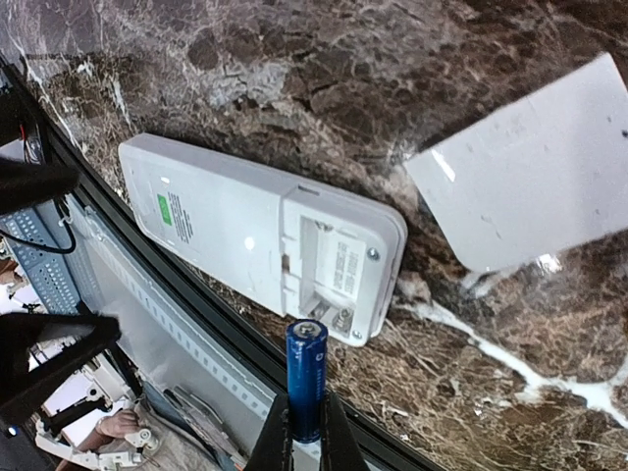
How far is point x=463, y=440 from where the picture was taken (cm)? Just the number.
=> 13.1
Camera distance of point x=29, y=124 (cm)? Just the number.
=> 28.0
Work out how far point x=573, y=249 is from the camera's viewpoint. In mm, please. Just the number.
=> 68
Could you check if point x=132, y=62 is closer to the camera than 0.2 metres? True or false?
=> true
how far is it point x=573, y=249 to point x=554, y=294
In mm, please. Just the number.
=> 16
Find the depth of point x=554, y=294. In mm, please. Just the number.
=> 77
